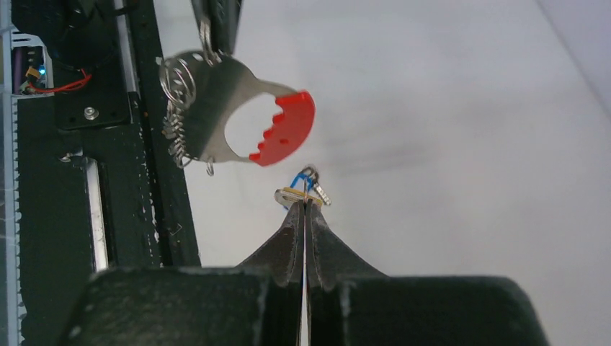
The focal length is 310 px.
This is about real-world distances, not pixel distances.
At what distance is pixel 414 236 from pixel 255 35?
346mm

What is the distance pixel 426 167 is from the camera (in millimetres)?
425

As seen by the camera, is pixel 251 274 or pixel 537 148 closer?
pixel 251 274

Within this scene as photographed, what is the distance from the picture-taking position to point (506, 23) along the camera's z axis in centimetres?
57.4

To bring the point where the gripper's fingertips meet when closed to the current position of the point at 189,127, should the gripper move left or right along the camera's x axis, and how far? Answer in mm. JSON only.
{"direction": "left", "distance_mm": 71}

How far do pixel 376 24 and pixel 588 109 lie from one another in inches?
16.02

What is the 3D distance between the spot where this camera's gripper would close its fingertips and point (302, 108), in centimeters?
6.2

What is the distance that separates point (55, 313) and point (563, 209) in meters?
0.636

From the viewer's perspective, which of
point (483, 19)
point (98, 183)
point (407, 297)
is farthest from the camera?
point (483, 19)

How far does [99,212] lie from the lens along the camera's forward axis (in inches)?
12.37

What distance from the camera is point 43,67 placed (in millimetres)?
353

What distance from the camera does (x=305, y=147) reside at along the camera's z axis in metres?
0.394

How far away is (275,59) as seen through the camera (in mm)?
430

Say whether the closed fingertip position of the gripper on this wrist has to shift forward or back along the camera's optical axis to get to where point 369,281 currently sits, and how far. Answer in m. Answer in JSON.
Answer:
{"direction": "back", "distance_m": 0.117}

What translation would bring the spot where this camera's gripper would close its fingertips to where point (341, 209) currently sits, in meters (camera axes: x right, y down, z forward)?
(0.042, 0.027, 0.227)

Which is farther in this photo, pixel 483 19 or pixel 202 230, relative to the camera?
pixel 483 19

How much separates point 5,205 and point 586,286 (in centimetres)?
69.2

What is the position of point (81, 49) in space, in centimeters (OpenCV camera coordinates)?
(-24.0, -13.1, 32.4)

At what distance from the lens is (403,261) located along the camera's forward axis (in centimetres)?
37.2

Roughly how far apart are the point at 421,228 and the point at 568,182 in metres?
0.278

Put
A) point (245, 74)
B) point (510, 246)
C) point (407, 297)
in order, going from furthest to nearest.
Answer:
point (510, 246) → point (245, 74) → point (407, 297)

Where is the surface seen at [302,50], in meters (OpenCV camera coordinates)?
(-0.008, -0.176, 0.445)

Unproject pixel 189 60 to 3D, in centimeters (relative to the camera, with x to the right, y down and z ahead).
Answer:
(-5.6, -5.3, 14.7)

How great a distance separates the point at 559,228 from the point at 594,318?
0.119 m

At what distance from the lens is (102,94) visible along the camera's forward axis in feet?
1.150

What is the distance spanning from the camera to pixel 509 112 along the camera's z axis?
497 mm
